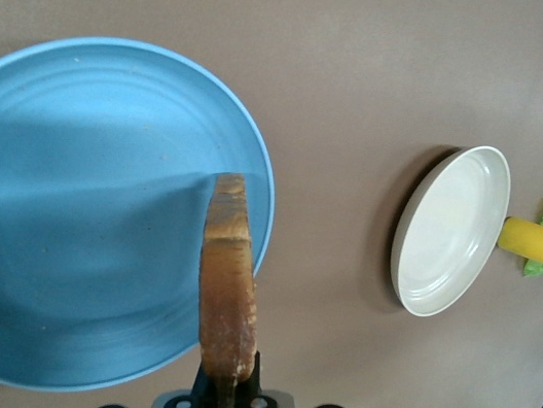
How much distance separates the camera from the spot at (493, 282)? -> 615 mm.
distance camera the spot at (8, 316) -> 206 mm.
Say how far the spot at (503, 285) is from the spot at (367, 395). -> 312 mm.
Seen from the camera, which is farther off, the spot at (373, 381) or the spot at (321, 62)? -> The spot at (373, 381).
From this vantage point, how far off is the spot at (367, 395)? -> 494 mm.
